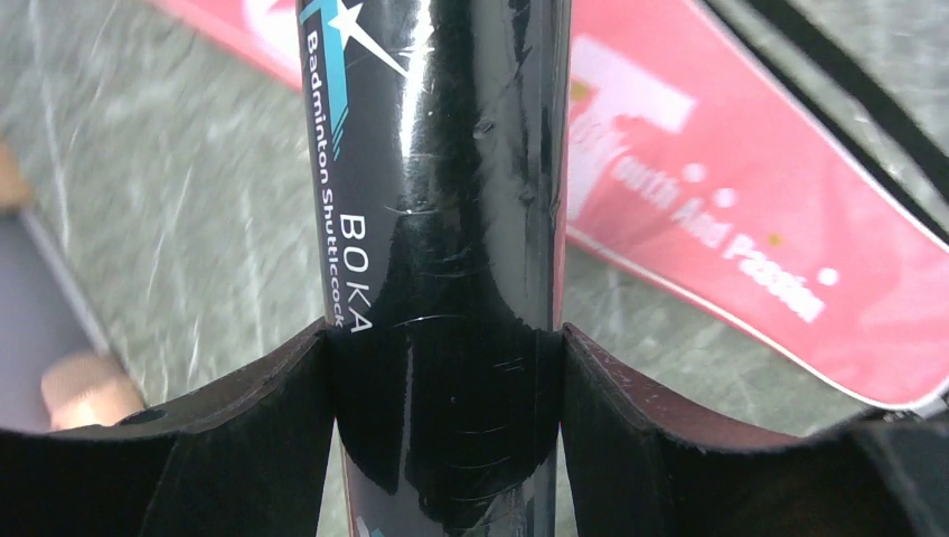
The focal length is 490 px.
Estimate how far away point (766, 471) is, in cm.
4.5
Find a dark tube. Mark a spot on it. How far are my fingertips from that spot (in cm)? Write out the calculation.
Where the fingertips would meet: at (453, 328), depth ~ 14.9 cm
Dark tube: at (437, 73), depth ~ 9.1 cm
Ahead = object depth - fingertip depth = 9.1 - 14.9 = -5.8 cm
Right of the fingertips ~ -0.1 cm
Down from the fingertips ~ -5.5 cm
Total distance = sqrt(ahead**2 + right**2 + down**2) = sqrt((-5.8)**2 + (-0.1)**2 + (-5.5)**2) = 8.0 cm
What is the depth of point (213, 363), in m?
0.327
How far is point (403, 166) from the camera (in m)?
0.095
